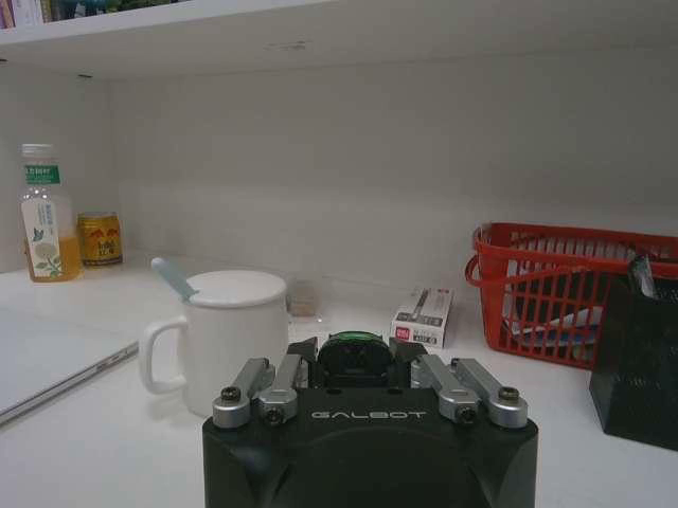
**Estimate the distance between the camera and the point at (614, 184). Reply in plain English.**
About 500 mm from the camera.

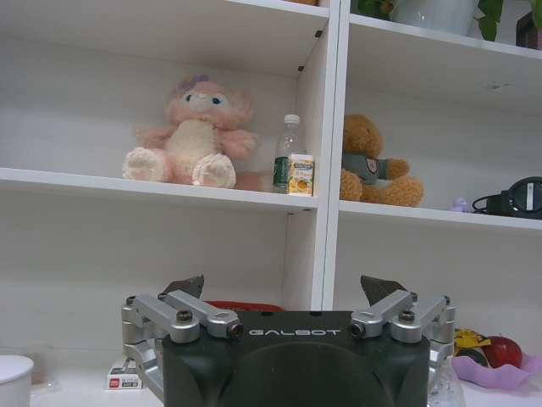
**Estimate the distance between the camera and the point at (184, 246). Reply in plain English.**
About 763 mm from the camera.

